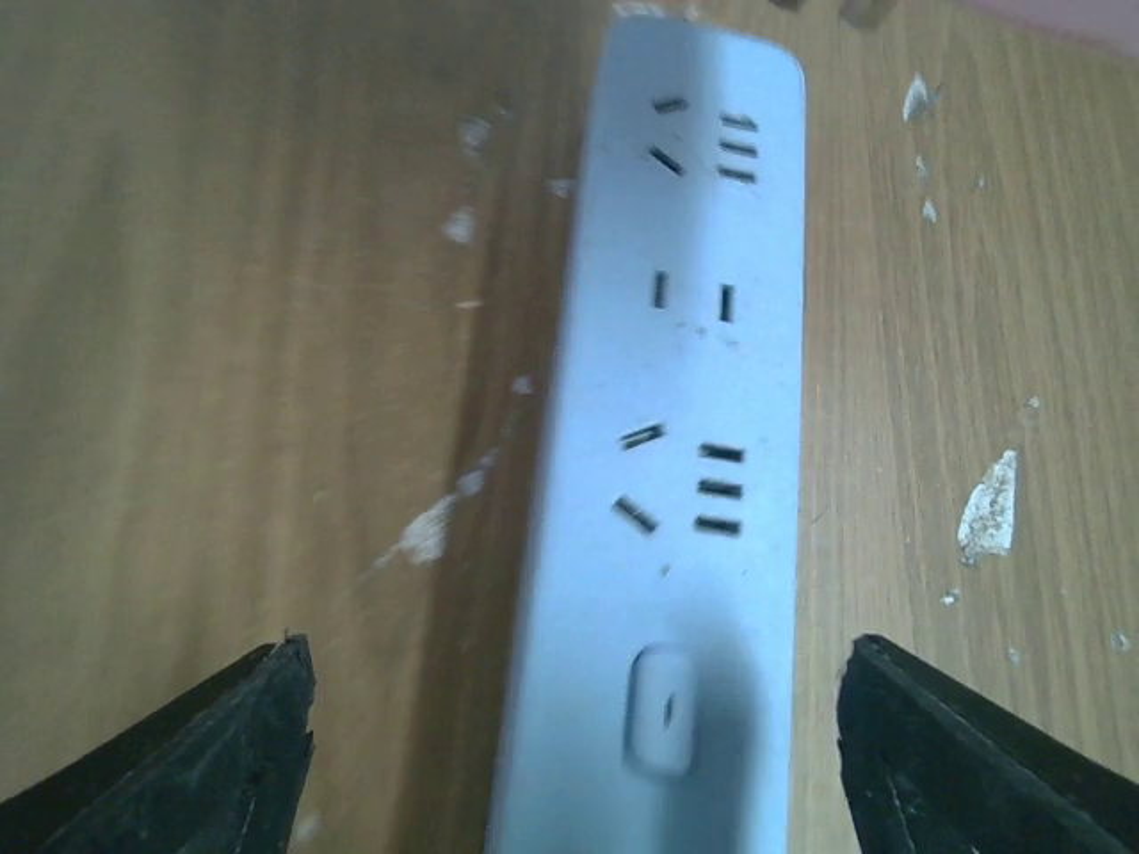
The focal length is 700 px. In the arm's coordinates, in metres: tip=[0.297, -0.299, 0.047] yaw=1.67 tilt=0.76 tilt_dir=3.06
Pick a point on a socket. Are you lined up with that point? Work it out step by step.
Socket: at (646, 742)
Where the gripper would land, going straight down: (560, 681)
Gap right in the image ≈ 0.013 m
Gap up in the image ≈ -0.008 m
Image right, in the arm's axes = (cos(yaw), sin(yaw)) = (cos(1.67), sin(1.67)) = (-0.099, 0.995)
Image up, in the arm's axes = (-sin(yaw), cos(yaw)) = (-0.995, -0.099)
Move = gap right * image right + gap up * image up = 0.013 * (-0.099, 0.995) + (-0.008) * (-0.995, -0.099) = (0.007, 0.014) m
Goal = tip + move = (0.297, -0.299) + (0.007, 0.014) = (0.304, -0.285) m
Length of the move = sqrt(0.007^2 + 0.014^2) = 0.016 m
Lined up (within 0.02 m)? 0.016 < 0.02, so yes
